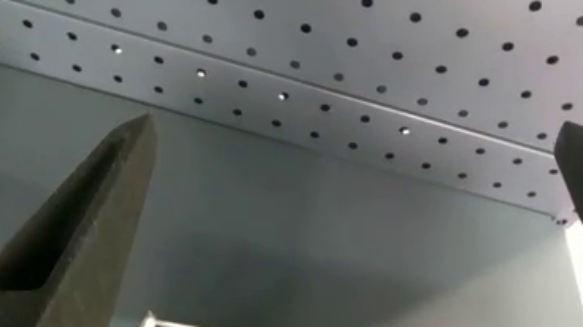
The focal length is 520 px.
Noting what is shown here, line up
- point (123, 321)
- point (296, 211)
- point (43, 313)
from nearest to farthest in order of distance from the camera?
point (43, 313) → point (123, 321) → point (296, 211)

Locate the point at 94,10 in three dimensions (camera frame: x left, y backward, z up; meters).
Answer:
(0.103, -0.275, 0.080)

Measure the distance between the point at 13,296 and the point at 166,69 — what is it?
0.767 ft

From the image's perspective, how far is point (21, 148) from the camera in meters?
0.287

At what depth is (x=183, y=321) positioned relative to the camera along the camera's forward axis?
0.246 meters

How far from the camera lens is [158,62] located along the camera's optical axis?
0.294 m

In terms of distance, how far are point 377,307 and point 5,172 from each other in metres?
0.206

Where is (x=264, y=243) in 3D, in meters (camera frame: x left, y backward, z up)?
(0.015, -0.280, -0.043)

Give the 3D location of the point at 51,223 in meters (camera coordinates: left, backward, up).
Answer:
(0.040, -0.090, -0.010)

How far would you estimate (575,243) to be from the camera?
328 millimetres

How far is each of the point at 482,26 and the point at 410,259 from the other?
133 mm

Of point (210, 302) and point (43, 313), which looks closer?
point (43, 313)

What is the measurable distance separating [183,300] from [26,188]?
0.102 m

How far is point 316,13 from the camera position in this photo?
0.821 feet

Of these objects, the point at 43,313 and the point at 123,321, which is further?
the point at 123,321

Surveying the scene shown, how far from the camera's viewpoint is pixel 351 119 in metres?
0.300

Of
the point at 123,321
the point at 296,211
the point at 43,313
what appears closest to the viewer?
the point at 43,313

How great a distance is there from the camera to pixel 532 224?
32.9 centimetres

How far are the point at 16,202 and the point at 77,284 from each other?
212 mm

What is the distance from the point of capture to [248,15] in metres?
0.259

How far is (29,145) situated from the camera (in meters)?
0.290

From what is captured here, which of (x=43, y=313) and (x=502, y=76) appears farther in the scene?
(x=502, y=76)
